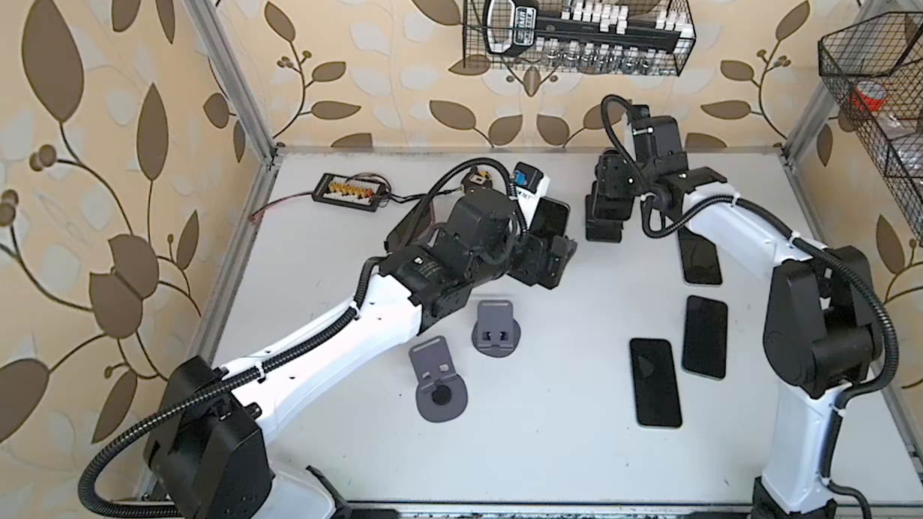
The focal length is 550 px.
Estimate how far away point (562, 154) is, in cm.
125.4
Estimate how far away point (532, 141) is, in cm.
125.2
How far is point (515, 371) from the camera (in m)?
0.928
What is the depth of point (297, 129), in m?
1.226
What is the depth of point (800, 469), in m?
0.606
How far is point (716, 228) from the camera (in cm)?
65.3
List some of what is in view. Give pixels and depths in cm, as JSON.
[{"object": "black phone tilted right", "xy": [704, 334], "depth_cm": 93.1}, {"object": "grey round stand", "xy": [495, 333], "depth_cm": 90.2}, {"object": "dark round stand", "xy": [441, 394], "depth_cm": 87.6}, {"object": "black phone", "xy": [657, 402], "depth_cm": 86.9}, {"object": "red cap bottle in basket", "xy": [864, 94], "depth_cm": 88.0}, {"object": "black tool in basket", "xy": [514, 22], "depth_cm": 85.9}]
